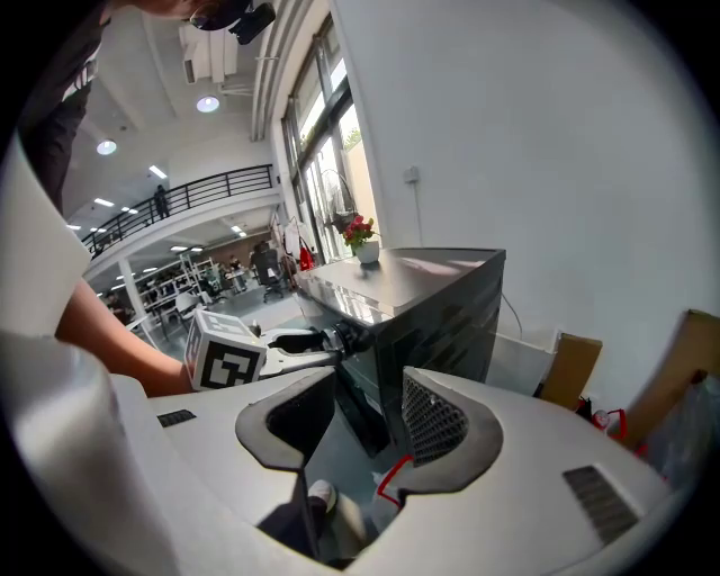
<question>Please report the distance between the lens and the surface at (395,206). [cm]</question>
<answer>107.9 centimetres</answer>
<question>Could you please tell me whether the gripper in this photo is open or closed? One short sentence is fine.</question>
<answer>The gripper is open, with a clear gap between its two jaws.</answer>
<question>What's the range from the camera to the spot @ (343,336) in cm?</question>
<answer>26.0 centimetres</answer>
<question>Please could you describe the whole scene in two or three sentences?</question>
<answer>A wide fisheye view shows a pale gripper in front of a dark, shiny cabinet topped with a red-flowered plant in a light pot. To the left, a person's arm is beside a device bearing black-and-white square markers, and behind it is a large room with desks, chairs and a railed upper level. Tall windows let in daylight, and brown boards or boxes lean near the white wall on the right.</answer>
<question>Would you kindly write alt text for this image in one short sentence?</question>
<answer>Fisheye view from a gripper facing a dark cabinet with a potted plant on top, in a bright indoor workspace.</answer>
